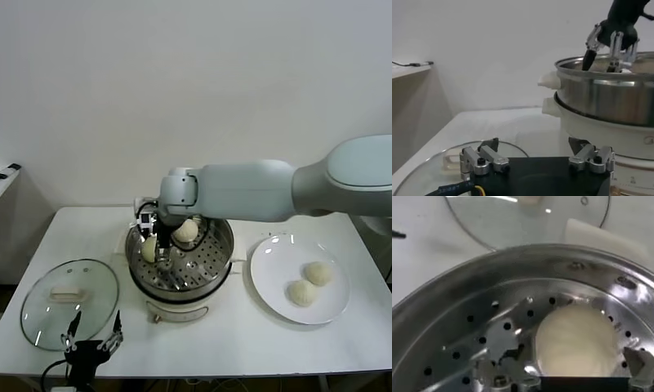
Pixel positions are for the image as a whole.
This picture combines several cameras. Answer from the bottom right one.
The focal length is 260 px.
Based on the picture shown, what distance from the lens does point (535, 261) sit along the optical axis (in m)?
0.256

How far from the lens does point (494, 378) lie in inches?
6.11

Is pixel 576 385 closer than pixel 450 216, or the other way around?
pixel 576 385

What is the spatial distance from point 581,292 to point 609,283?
30 millimetres

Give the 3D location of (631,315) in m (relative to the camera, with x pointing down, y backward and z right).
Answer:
(0.021, -0.249, 0.109)

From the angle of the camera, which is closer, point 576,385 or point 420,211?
point 576,385

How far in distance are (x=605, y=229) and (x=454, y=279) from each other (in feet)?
0.931

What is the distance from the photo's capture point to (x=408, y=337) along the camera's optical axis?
254 mm

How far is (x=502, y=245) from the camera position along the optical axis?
0.411m

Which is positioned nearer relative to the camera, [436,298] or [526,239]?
[436,298]

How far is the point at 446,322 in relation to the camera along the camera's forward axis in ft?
0.861

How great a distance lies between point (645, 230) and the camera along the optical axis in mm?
436

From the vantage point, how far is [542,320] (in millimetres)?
264

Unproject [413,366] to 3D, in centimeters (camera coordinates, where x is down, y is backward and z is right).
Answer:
(6.6, -25.7, -9.8)

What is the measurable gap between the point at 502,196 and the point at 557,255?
0.740 ft

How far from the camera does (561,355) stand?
0.201 meters

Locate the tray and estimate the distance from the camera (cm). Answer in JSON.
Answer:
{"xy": [450, 350], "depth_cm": 26.3}

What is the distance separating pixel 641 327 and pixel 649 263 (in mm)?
221
